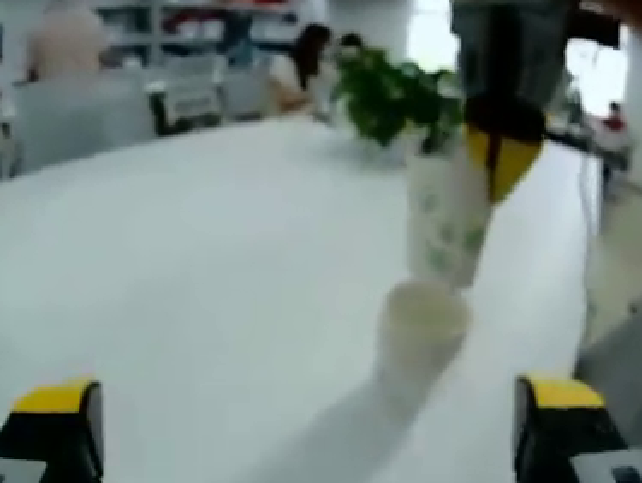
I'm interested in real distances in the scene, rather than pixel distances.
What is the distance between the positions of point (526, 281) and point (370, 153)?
0.657 meters

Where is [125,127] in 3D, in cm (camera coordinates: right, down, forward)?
(-61.8, -36.2, 100.1)

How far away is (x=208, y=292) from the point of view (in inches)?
17.39

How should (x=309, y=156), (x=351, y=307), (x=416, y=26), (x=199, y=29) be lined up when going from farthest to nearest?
(x=416, y=26)
(x=199, y=29)
(x=309, y=156)
(x=351, y=307)

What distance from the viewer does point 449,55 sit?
503.1 cm

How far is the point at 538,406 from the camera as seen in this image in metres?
0.087

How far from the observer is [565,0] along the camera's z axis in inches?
5.33

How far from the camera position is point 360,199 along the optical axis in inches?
28.99

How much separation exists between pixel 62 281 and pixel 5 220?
1.098 feet

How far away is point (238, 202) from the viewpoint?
678mm

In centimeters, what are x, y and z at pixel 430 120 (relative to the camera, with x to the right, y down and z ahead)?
(28.7, -30.7, 87.7)

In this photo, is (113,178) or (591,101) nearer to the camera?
(113,178)

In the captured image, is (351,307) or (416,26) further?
(416,26)

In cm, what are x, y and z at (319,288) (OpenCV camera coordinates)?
(-0.2, 6.1, 46.9)

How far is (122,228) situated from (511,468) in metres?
0.642

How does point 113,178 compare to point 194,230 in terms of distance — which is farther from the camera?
point 113,178

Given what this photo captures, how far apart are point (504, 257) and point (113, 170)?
902mm

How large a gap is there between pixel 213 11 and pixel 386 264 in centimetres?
558.9

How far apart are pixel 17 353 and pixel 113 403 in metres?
0.152

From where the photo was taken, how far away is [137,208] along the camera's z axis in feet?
2.079

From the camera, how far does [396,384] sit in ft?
0.967

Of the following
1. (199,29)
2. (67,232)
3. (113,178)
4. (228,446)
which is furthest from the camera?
(199,29)

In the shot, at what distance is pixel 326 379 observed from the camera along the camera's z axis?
0.339m
